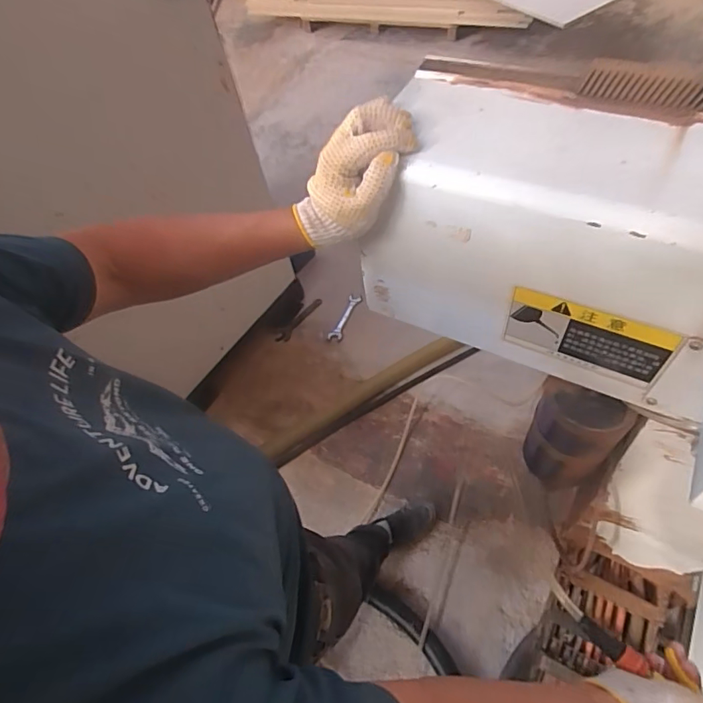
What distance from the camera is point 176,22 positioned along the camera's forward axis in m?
1.01

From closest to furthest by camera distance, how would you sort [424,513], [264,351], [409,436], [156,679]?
[156,679] → [424,513] → [409,436] → [264,351]

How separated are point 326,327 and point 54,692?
1.73 metres

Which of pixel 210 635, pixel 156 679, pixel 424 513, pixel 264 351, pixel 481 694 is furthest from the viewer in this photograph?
pixel 264 351

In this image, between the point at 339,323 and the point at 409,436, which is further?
the point at 339,323

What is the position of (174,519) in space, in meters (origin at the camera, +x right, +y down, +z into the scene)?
(-0.102, 0.097, 0.276)

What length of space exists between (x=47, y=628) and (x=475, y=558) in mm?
1358

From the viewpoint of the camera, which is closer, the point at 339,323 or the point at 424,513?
the point at 424,513

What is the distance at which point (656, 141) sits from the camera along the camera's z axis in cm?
42.3

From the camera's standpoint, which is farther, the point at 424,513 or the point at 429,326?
the point at 424,513

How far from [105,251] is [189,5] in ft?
2.77

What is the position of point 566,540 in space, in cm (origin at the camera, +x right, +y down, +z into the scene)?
(35.7, 31.4, 79.6)

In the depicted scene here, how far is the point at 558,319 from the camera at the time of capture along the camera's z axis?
1.647ft

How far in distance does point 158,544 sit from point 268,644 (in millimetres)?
82

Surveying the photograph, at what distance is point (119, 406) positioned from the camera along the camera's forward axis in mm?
350

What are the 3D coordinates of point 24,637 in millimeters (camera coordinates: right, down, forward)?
(-119, 104, 174)

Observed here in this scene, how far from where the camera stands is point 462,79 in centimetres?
52.1

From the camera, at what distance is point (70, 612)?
0.19 metres

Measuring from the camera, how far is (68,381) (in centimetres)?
30.7

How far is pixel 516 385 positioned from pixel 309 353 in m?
0.76

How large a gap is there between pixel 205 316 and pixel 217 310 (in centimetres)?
4.2

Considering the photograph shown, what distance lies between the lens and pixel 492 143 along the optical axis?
45.4cm

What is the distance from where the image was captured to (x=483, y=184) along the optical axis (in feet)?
1.41
